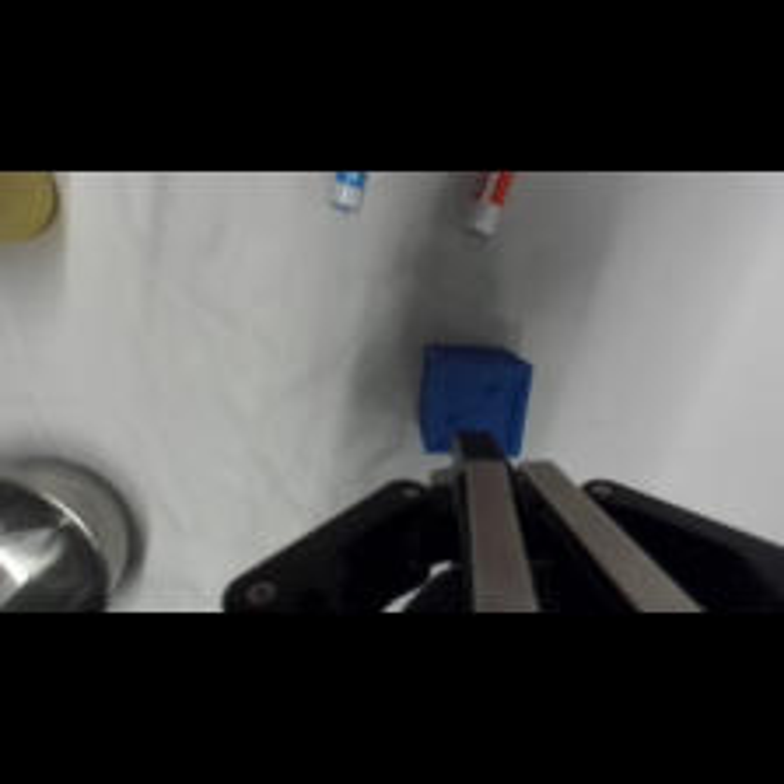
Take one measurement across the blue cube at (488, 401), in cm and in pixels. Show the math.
True size ≈ 5.9 cm
Endpoints: (422, 398), (527, 404)
Apparent size = √((527 − 422)² + (404 − 398)²) = 105 px
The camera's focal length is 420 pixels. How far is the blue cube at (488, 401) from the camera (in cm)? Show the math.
Distance from the camera = focal length × true size / apparent size = 420 × 5.9 / 105 = 23.6 cm
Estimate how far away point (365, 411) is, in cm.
28.6
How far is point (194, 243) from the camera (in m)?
0.25
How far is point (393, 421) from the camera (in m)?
0.29
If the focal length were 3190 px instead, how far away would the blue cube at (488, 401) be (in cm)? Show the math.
Distance from the camera = focal length × true size / apparent size = 3190 × 5.9 / 105 = 179.2 cm
